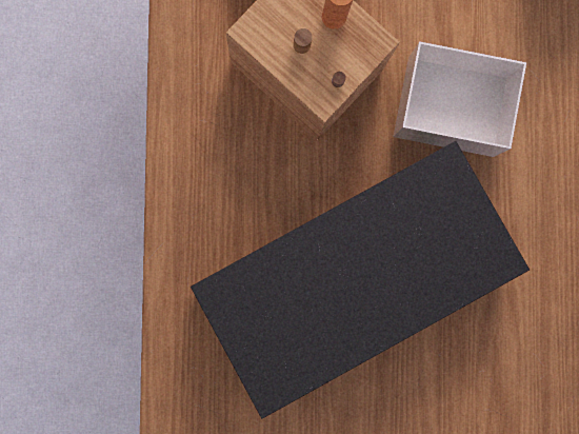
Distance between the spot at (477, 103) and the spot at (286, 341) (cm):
28.0 cm
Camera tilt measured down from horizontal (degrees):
85°
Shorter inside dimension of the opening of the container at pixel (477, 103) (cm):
7.2 cm
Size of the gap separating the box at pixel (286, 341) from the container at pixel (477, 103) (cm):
0.6 cm
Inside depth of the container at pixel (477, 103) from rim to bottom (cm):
3.8 cm
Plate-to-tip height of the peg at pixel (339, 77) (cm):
0.9 cm
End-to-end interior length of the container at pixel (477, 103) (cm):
9.0 cm
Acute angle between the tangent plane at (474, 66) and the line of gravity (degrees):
2°
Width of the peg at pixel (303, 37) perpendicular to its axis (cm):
1.4 cm
